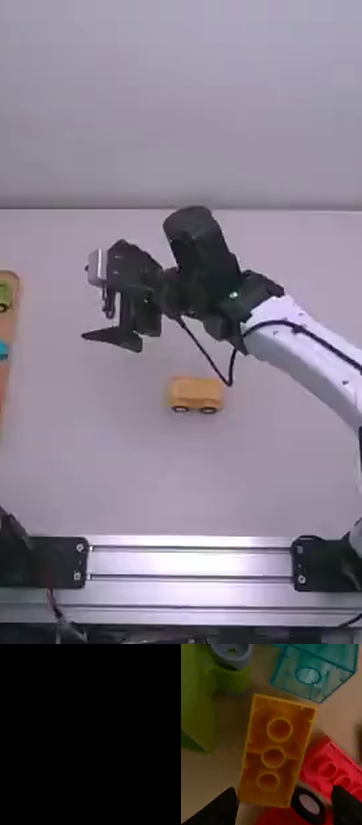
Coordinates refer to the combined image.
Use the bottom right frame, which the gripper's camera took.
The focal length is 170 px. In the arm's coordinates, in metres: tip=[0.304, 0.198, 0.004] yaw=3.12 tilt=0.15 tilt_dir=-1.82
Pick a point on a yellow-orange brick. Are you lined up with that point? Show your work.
Yellow-orange brick: pixel (274, 754)
Where the gripper would land: (284, 789)
Gap right in the image ≈ -0.005 m
Gap up in the image ≈ 0.022 m
Image right, in the arm's axes = (cos(yaw), sin(yaw)) = (cos(3.12), sin(3.12)) = (-1.000, 0.022)
Image up, in the arm's axes = (-sin(yaw), cos(yaw)) = (-0.022, -1.000)
Move = gap right × image right + gap up × image up = -0.005 × (-1.000, 0.022) + 0.022 × (-0.022, -1.000) = (0.005, -0.022) m
New position = tip + move = (0.304, 0.198) + (0.005, -0.022) = (0.309, 0.176) m
Distance to move = √(0.005² + (-0.022)²) = 0.023 m
Lined up (within 0.02 m)? 0.023 ≥ 0.02, so no
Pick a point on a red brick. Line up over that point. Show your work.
Red brick: pixel (338, 776)
Where the gripper would land: (284, 789)
Gap right in the image ≈ 0.036 m
Gap up in the image ≈ 0.000 m
Image right, in the arm's axes = (cos(yaw), sin(yaw)) = (cos(3.12), sin(3.12)) = (-1.000, 0.022)
Image up, in the arm's axes = (-sin(yaw), cos(yaw)) = (-0.022, -1.000)
Move = gap right × image right + gap up × image up = 0.036 × (-1.000, 0.022) + 0.000 × (-0.022, -1.000) = (-0.036, 0.001) m
New position = tip + move = (0.304, 0.198) + (-0.036, 0.001) = (0.268, 0.199) m
Distance to move = √((-0.036)² + 0.001²) = 0.036 m
Lined up before the move (within 0.02 m)? 0.036 ≥ 0.02, so no
